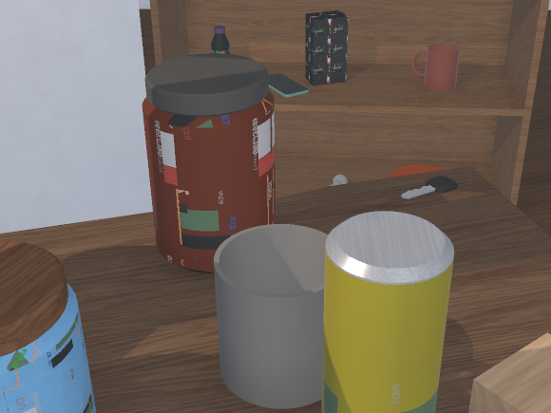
The mug near (270, 325) has a depth from the camera of 40.1 cm.
Between the key near (432, 186) and point (261, 62), the one that comes first in depth is the key near (432, 186).
Point (383, 242) lies at roughly 32.6 cm from the camera.
The z-distance from the camera to point (114, 405) is 43.1 cm.
The range from the camera to point (355, 103) is 193.8 cm.
Between point (426, 396) and point (477, 9), the nearer to the camera turns out to be point (426, 396).
